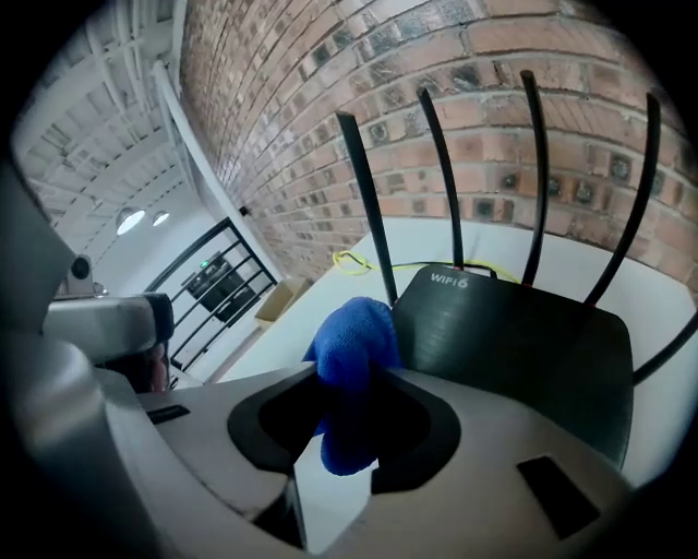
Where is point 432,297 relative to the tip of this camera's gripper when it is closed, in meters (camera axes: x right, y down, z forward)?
(0.093, -0.033, 0.051)

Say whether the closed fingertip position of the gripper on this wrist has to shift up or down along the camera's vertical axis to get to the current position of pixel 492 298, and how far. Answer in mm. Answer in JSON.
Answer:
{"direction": "up", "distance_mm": 33}

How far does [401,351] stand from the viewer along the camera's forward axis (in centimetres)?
13.1

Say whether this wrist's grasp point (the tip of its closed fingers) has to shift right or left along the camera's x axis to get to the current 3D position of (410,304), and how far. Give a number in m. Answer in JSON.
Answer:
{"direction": "right", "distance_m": 0.071}

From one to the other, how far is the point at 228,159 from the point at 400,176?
126.7cm

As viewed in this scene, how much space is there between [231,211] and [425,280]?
4.721 feet

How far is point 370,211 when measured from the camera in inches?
5.13

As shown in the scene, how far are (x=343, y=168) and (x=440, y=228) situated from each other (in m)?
0.316

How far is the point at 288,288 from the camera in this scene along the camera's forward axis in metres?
1.449

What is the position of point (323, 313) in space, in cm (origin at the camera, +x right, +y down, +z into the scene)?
(-4.1, 5.9, 26.2)

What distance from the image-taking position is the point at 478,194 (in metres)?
0.253

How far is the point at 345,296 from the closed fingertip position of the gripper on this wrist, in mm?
169

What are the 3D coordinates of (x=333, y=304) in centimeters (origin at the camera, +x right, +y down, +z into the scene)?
(-2.6, 4.4, 27.1)

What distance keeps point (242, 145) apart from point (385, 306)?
108.1cm

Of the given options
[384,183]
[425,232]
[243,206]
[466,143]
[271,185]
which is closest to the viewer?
[466,143]

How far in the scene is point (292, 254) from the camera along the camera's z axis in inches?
49.26

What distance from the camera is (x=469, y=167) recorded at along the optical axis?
0.756ft

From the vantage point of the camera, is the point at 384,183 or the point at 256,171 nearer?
the point at 384,183

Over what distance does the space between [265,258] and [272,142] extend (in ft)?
3.425

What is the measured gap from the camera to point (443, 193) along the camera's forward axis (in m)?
0.302

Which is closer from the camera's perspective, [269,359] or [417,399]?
[417,399]

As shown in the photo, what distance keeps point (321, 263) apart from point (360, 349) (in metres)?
0.931

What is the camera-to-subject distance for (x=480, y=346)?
106mm

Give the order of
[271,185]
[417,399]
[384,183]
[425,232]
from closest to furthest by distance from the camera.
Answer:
[417,399] < [425,232] < [384,183] < [271,185]

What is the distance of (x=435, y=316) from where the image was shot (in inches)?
5.60

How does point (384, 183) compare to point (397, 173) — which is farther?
point (384, 183)

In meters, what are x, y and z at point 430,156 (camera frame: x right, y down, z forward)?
(0.163, -0.243, 0.265)
